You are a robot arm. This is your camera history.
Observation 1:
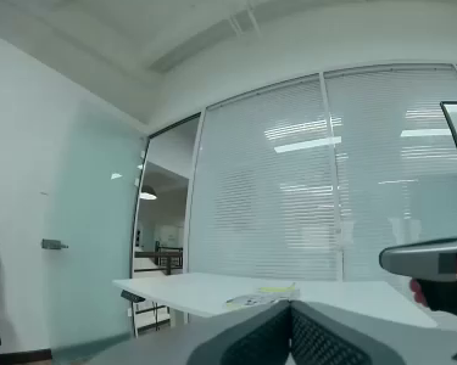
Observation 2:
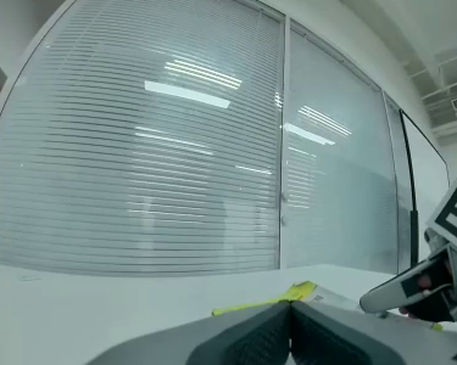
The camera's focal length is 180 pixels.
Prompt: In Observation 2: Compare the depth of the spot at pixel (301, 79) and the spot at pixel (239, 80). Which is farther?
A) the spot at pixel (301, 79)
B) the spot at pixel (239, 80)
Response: A

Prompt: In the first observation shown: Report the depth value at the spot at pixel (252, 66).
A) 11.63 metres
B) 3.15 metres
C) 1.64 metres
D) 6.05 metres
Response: C

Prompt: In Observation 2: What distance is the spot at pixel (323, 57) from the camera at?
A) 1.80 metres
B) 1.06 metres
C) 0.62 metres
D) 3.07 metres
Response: B

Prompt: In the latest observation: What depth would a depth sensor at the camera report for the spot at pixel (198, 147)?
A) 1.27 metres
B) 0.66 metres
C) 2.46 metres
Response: B

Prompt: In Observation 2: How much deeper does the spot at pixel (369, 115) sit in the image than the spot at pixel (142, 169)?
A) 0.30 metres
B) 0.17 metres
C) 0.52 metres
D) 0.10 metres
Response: C

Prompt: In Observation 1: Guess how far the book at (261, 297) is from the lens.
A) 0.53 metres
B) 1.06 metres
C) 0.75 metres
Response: A

